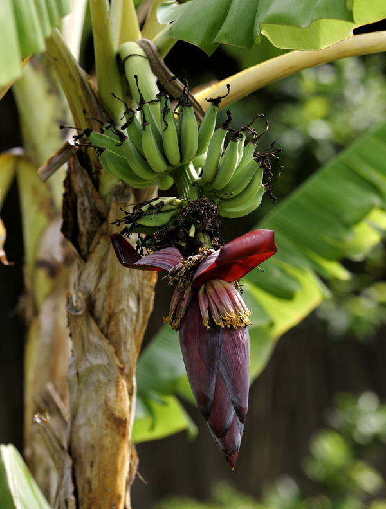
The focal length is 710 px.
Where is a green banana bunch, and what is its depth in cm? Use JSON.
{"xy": [180, 157], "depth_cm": 92.4}
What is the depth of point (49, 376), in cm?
142.0
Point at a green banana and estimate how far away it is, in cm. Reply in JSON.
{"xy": [208, 124], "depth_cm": 93.6}
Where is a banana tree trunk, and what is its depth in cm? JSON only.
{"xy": [80, 333], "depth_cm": 109.1}
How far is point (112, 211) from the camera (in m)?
1.06
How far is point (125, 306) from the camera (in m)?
1.08
